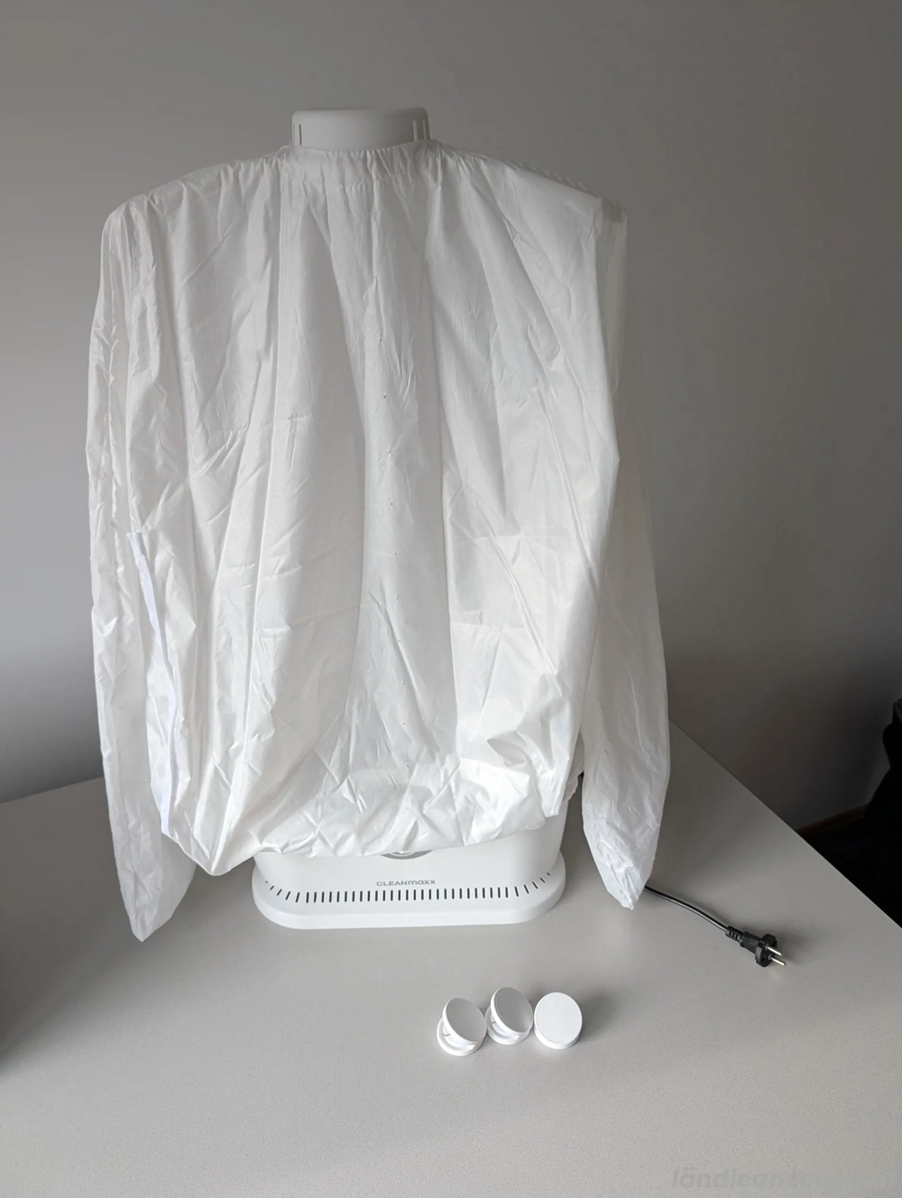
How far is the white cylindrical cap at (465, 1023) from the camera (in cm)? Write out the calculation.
Edge pixels: (460, 997), (460, 1056)
Real size: about 6.2 cm
Size in pixels = 1056 - 997 = 59 px
Focal length: about 830 px
Distance = focal length * real size / size in pixels = 830 * 6.2 / 59 = 87.2 cm
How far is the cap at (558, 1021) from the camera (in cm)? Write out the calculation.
Edge pixels: (558, 992), (558, 1049)
Real size: about 6.2 cm
Size in pixels = 1049 - 992 = 57 px
Distance = focal length * real size / size in pixels = 830 * 6.2 / 57 = 90.3 cm
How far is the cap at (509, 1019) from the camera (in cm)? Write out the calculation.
Edge pixels: (509, 987), (509, 1045)
Real size: about 6.3 cm
Size in pixels = 1045 - 987 = 58 px
Distance = focal length * real size / size in pixels = 830 * 6.3 / 58 = 90.2 cm
